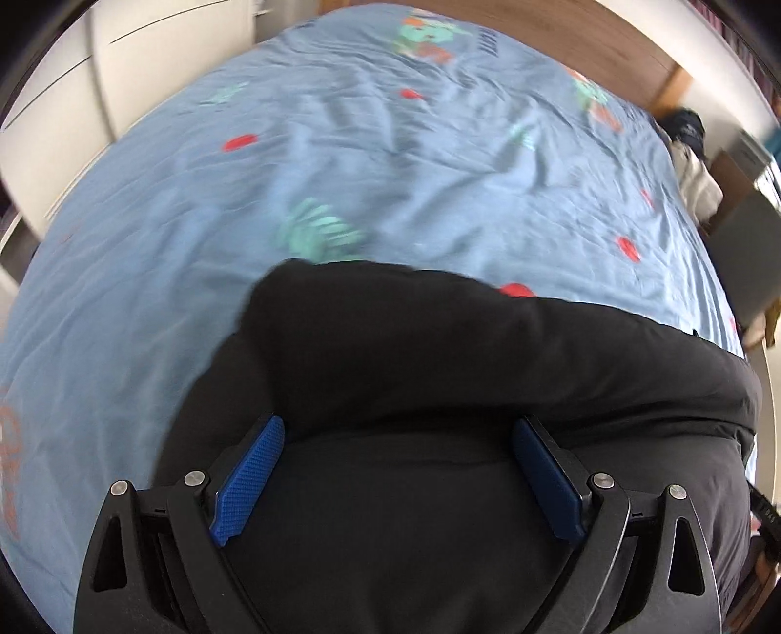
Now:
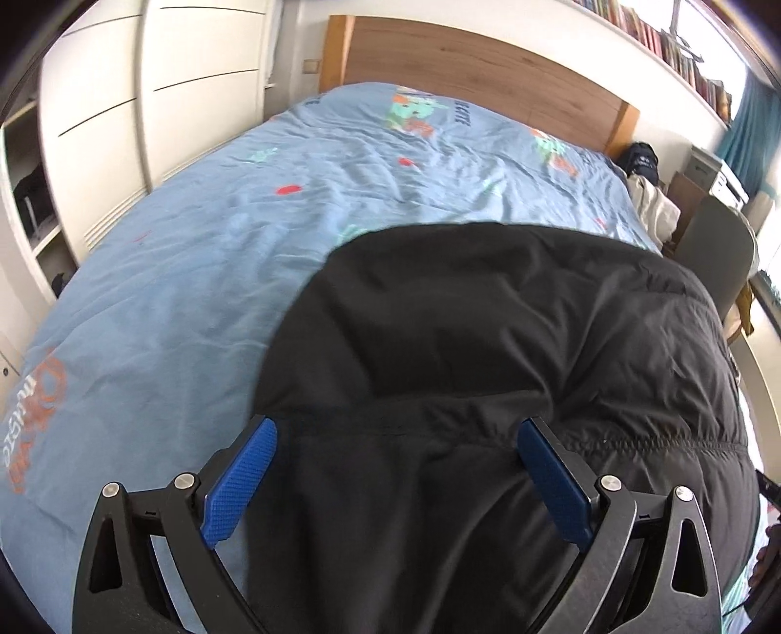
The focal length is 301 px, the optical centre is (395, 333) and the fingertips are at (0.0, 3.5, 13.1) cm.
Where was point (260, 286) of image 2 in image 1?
[168, 324]
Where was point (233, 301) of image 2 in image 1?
[138, 350]
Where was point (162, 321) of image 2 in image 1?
[75, 376]
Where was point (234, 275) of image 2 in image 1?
[142, 302]
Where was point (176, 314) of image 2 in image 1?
[88, 366]
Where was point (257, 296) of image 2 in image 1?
[164, 343]
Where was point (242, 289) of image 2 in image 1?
[148, 329]
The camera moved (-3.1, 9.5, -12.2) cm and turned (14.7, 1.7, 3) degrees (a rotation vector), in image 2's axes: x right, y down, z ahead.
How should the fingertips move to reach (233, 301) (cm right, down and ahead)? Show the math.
Same point in image 1: (138, 350)
Lens distortion: too large to triangulate
Depth ~ 26.8 cm
Right of the camera ~ -16.2 cm
Down from the camera ~ -3.2 cm
From the fingertips = (right, down, depth) - fingertips = (-16.2, -3.2, 26.8) - (0.0, 3.5, 13.1) = (-16.2, -6.7, 13.7) cm
Would closing now pinch that exact spot? no
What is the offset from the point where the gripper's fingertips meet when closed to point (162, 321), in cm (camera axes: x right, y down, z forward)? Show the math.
Same point in image 1: (75, 376)
Lens distortion: too large to triangulate
Depth ~ 23.8 cm
Right of the camera ~ -23.7 cm
Down from the camera ~ -1.2 cm
From the fingertips = (right, down, depth) - fingertips = (-23.7, -1.2, 23.8) - (0.0, 3.5, 13.1) = (-23.7, -4.7, 10.7) cm
Would closing now pinch that exact spot? no
